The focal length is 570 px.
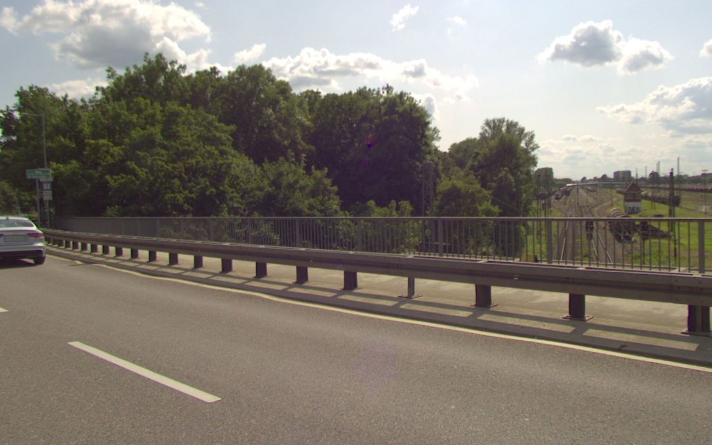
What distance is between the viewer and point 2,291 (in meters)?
11.5

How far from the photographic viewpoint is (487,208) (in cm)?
5000

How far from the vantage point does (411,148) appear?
6583 cm

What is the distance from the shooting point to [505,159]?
78881 millimetres

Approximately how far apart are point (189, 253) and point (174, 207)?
2432cm

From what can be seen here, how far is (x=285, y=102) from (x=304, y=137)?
27.9ft

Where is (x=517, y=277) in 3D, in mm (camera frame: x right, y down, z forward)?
(2088, 686, 7515)

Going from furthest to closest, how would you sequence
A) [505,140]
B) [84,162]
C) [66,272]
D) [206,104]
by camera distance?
1. [505,140]
2. [206,104]
3. [84,162]
4. [66,272]

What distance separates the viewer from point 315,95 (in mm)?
72010

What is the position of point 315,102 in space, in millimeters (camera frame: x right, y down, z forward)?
(-5149, -14658, 71726)

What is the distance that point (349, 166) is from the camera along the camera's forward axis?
6652 cm

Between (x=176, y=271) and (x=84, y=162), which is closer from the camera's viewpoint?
(x=176, y=271)

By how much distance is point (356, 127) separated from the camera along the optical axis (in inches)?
2893

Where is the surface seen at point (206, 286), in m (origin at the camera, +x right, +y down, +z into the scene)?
(-3.01, 1.25, 11.54)

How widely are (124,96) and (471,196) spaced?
120 feet

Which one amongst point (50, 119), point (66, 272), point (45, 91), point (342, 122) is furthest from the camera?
point (342, 122)

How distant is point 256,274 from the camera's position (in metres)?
11.7

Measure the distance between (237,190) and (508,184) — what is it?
4143 cm

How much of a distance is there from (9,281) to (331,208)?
36796 mm

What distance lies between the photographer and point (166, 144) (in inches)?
1689

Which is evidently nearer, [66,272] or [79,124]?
[66,272]

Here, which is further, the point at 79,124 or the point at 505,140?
the point at 505,140

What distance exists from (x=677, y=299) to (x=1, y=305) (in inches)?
392
